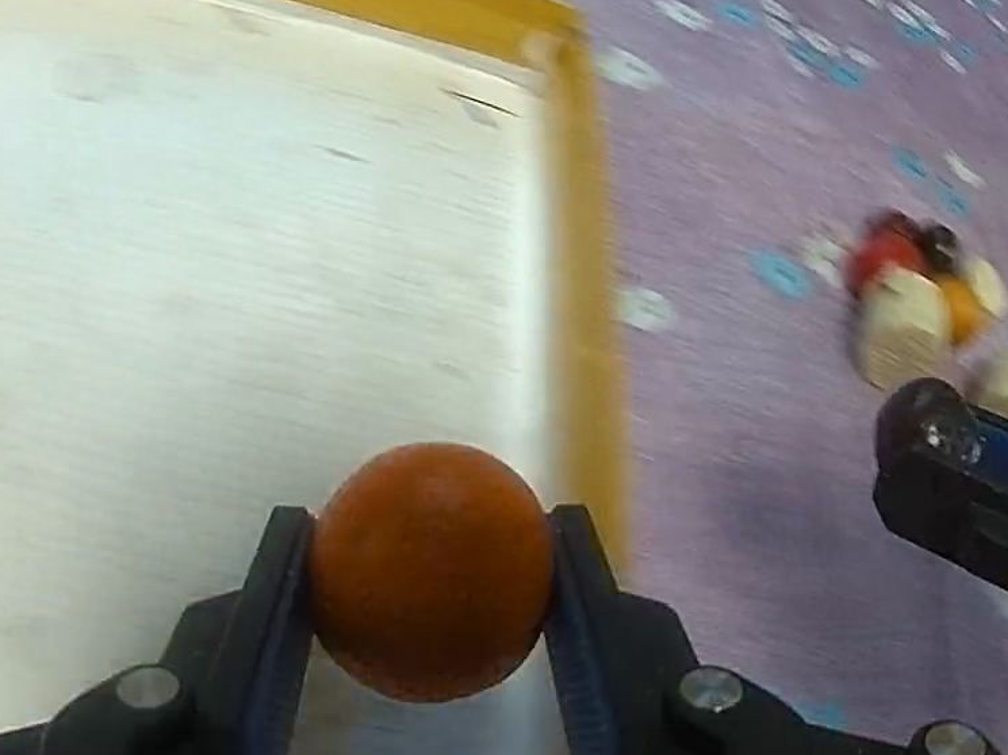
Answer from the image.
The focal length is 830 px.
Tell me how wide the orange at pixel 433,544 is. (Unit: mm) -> 31 mm
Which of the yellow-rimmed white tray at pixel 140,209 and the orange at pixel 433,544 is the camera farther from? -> the yellow-rimmed white tray
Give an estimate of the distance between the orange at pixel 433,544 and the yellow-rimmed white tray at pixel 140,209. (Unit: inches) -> 6.4 in
